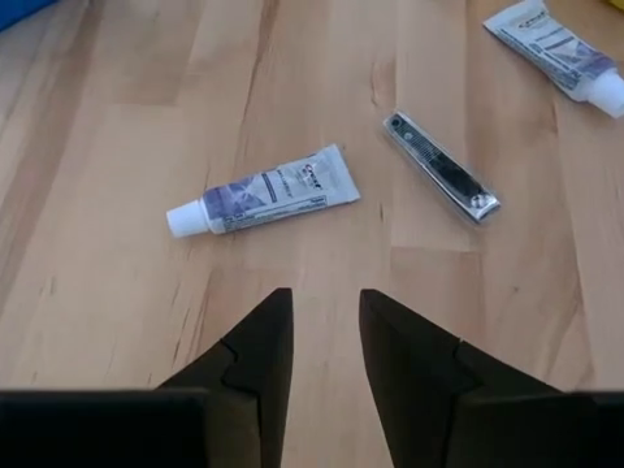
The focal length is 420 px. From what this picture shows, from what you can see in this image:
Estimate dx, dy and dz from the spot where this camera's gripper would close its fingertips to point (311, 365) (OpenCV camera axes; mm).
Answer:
(-5, 43, 91)

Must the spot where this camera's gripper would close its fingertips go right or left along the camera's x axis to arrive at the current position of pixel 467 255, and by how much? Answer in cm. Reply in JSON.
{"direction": "right", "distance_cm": 7.5}

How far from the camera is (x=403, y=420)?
7.7cm

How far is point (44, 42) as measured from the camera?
295 millimetres

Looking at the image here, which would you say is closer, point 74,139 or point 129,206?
point 129,206

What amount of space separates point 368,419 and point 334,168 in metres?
0.129

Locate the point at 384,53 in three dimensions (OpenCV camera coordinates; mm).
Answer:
(46, -117, 276)

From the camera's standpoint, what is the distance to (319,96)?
0.868 feet

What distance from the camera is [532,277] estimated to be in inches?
8.43

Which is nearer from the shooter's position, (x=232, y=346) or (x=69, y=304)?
(x=232, y=346)

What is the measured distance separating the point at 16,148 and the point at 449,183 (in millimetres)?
265

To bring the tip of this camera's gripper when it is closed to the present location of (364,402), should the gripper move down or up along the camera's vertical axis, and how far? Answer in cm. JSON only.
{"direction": "down", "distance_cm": 5.7}

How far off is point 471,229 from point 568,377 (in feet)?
0.266

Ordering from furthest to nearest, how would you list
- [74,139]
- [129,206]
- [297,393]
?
[74,139], [129,206], [297,393]

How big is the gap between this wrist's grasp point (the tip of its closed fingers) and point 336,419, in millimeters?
104

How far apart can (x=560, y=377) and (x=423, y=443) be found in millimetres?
161

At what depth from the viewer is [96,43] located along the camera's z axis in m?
0.292

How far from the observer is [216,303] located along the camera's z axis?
0.214m

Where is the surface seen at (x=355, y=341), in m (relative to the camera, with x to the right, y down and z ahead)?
(0.021, 0.052, 0.205)

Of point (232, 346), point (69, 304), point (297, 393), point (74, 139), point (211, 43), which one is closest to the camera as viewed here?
point (232, 346)

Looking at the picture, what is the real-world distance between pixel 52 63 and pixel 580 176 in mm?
345

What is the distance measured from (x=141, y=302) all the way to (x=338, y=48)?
0.661 ft

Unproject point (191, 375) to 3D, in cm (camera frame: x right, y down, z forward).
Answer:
(-1.8, 2.2, 6.3)

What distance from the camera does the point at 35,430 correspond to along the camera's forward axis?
3.4 cm

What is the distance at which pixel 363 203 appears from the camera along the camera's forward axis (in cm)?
23.4

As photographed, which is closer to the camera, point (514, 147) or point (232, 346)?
point (232, 346)

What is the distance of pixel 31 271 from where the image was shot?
0.736ft
